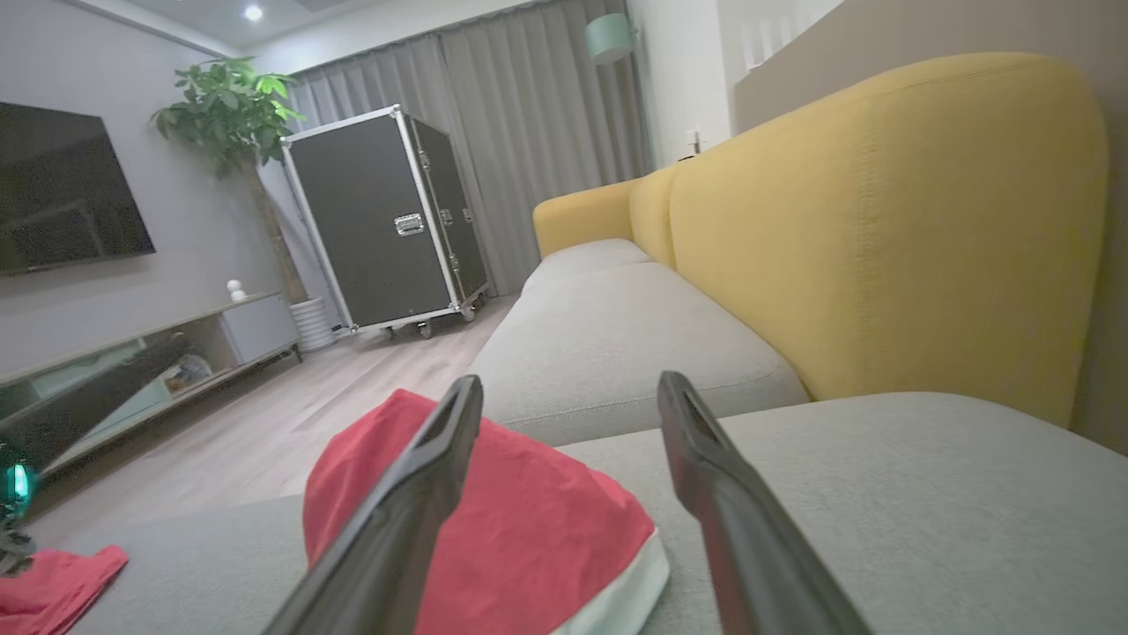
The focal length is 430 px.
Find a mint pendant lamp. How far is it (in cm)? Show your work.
Position in the image: (609, 37)
Edges: (586, 43), (631, 35)
Apparent size = sqrt((631 - 586)**2 + (43 - 35)**2) = 46 px
Physical size ~ 28.7 cm
Distance = focal length * physical size / apparent size = 430 * 28.7 / 46 = 268.3 cm
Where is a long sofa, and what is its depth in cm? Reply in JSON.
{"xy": [618, 344], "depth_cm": 73.2}
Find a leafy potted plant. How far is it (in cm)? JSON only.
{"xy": [233, 111], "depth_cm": 257.8}
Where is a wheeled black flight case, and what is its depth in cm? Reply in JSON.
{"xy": [378, 221], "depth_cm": 250.0}
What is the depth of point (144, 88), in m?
2.42
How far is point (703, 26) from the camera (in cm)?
166.4
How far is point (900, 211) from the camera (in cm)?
46.0
